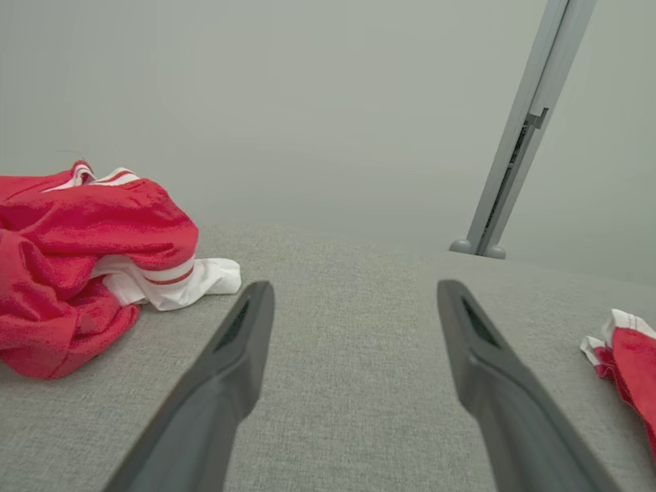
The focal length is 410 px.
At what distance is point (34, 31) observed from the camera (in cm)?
67.7

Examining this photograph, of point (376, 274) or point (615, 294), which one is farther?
point (615, 294)

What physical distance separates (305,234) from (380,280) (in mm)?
106

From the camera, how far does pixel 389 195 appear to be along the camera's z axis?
2.478 feet

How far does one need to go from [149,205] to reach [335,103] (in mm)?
483

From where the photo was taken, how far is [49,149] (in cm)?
76.6

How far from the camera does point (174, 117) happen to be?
0.724 m

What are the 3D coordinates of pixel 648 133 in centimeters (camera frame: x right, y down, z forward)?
(55.4, -19.7, 66.1)

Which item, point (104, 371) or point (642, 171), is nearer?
point (104, 371)

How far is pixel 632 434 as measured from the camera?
23.3 cm

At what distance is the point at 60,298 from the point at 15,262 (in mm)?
33

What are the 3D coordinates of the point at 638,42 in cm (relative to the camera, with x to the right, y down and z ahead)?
(48.9, -32.3, 60.6)

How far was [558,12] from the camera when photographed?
23.86 inches

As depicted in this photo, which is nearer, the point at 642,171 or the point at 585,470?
the point at 585,470

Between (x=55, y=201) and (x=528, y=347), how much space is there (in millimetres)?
327

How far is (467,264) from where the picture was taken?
1.383ft

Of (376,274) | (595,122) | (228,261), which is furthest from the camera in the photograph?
(595,122)

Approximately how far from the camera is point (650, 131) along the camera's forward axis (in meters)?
0.660

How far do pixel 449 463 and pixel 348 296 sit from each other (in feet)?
0.492

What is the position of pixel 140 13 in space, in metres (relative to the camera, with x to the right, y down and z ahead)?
(-0.282, -0.352, 0.655)

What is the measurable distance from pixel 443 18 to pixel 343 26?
0.153 metres

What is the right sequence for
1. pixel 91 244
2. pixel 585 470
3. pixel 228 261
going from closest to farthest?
pixel 585 470, pixel 91 244, pixel 228 261

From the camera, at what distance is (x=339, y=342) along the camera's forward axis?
0.277m
